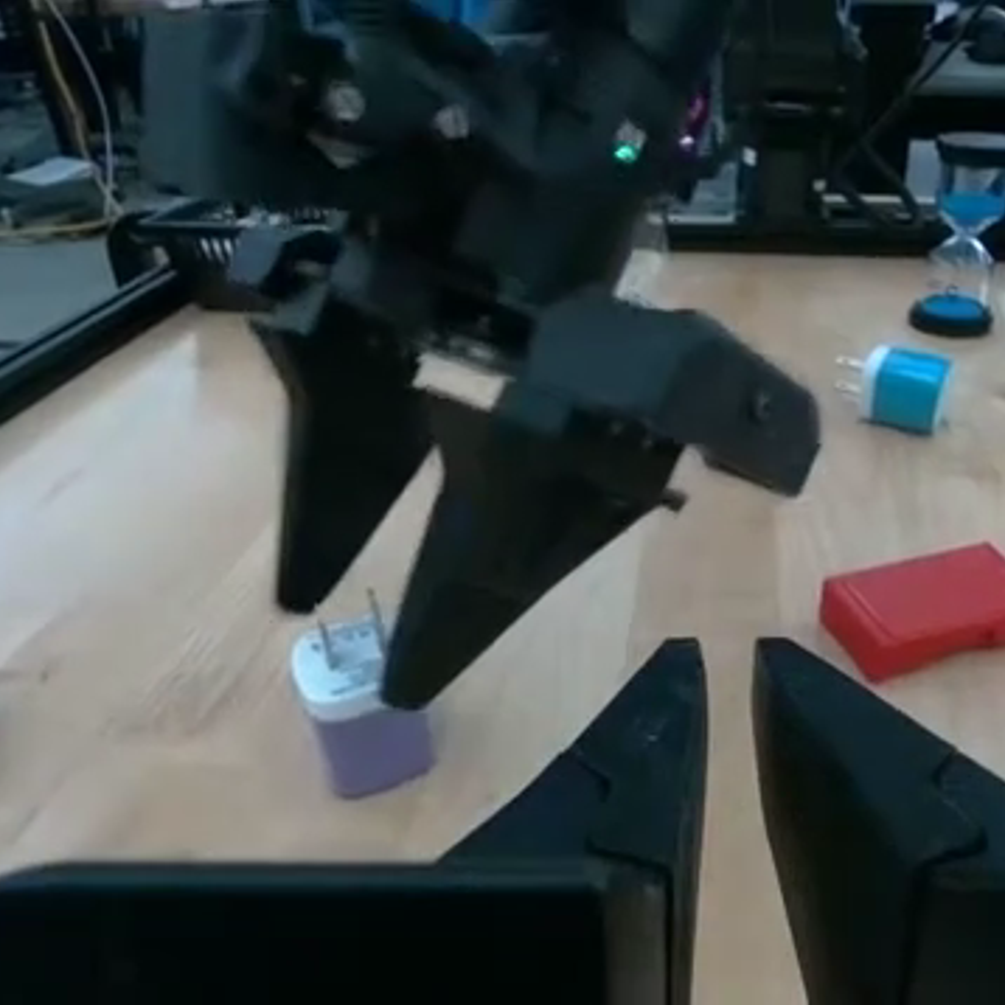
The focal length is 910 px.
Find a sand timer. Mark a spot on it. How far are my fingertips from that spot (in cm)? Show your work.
Where the fingertips would meet: at (720, 668), depth ≈ 11.0 cm
Sand timer: at (981, 152), depth ≈ 45.8 cm
Ahead = object depth - fingertip depth = 45.8 - 11.0 = 34.8 cm
Right of the fingertips ≈ 16.4 cm
Down from the fingertips ≈ -19.9 cm
Distance = sqrt(ahead^2 + right^2 + down^2) = sqrt(34.8^2 + 16.4^2 + (-19.9)^2) = 43.3 cm
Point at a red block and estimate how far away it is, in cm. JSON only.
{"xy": [919, 610], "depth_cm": 26.7}
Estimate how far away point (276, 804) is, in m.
0.228
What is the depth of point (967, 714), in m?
0.253
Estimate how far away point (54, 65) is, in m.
3.604
